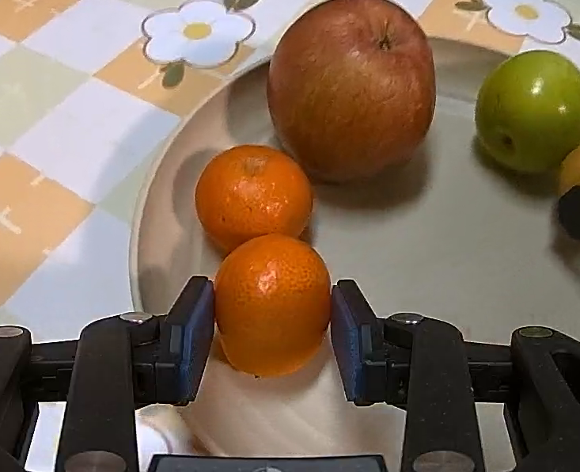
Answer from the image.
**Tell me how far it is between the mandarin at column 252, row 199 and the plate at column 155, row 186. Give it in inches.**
1.4 in

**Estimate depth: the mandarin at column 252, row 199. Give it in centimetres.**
18.2 cm

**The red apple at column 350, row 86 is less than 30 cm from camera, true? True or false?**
True

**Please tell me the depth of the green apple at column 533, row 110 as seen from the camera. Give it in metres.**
0.197 m

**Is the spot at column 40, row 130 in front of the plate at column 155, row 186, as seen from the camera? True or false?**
False

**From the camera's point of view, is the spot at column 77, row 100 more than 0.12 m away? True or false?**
True

